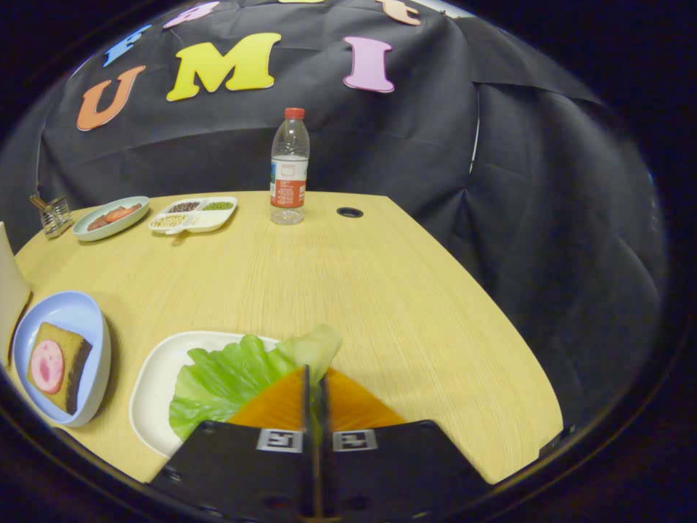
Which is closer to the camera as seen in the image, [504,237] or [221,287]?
[221,287]

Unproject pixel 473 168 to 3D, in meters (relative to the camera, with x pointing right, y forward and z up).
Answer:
(0.474, 0.715, 0.393)

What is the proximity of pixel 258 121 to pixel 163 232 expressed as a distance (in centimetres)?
49.0

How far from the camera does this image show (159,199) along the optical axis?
0.477 m

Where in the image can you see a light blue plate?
(85,317)

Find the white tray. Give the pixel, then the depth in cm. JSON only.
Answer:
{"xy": [157, 393], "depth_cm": 10.4}

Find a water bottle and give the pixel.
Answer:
[290, 166]

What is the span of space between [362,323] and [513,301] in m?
0.679

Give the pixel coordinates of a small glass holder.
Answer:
[54,213]

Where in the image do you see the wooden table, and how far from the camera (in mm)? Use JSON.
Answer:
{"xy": [360, 291], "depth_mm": 269}

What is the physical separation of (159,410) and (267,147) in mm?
750

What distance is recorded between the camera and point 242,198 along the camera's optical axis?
0.505 metres

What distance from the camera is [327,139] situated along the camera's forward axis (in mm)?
641

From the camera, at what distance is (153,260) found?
0.848ft

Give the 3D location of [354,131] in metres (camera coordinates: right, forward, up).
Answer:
(0.032, 0.641, 0.479)

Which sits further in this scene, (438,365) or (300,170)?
(300,170)

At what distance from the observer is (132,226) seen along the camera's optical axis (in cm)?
33.5

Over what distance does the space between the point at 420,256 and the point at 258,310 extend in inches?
10.07

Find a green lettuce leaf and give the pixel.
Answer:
(229,381)

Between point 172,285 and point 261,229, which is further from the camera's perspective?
point 261,229

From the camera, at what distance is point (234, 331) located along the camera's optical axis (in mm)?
190

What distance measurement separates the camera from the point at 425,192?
0.794 meters

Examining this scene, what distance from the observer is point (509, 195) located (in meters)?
0.599
